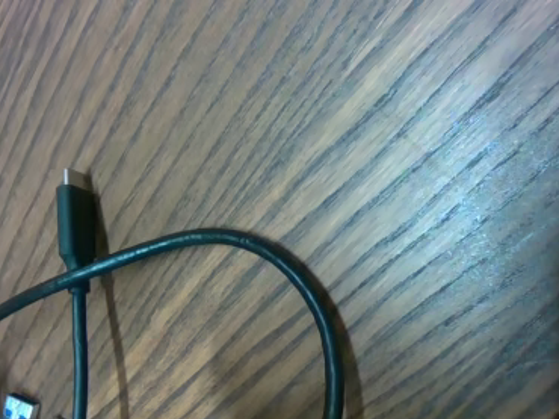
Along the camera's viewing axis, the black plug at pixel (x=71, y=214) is 15.8 centimeters out.
